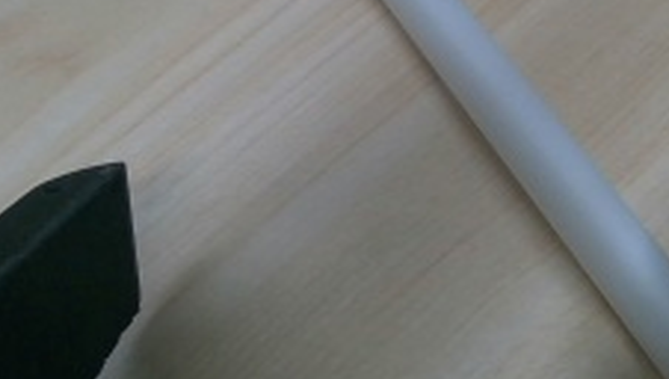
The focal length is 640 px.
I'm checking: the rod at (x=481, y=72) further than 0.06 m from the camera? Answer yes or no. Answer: yes
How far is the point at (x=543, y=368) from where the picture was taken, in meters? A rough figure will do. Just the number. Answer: 0.10
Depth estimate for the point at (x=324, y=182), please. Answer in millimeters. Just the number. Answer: 113
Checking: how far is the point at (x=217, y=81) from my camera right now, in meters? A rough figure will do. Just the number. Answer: 0.12
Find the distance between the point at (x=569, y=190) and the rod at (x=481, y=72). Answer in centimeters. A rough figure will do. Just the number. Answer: 3
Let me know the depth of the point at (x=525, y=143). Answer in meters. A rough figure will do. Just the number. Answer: 0.11
